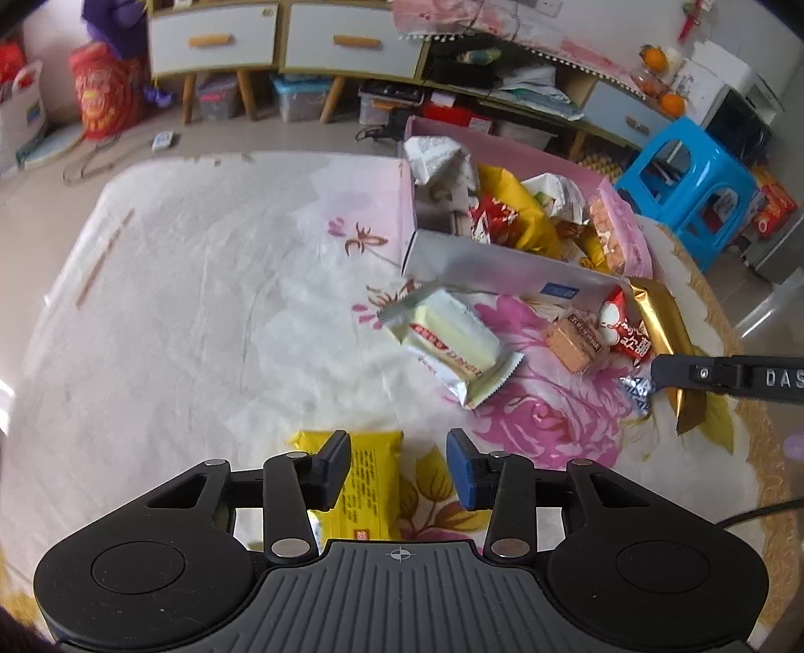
With x increasing rightward, is the step dx from the brown biscuit to the image centre positive? Return JSON. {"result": "no"}
After a 90-degree counterclockwise rotation of the image, is the pale green pack positioned below or above the brown biscuit? Return JSON. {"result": "below"}
When passing the pale green pack over to the gold bar, does the object travel leftward in the photo? Return JSON. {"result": "no"}
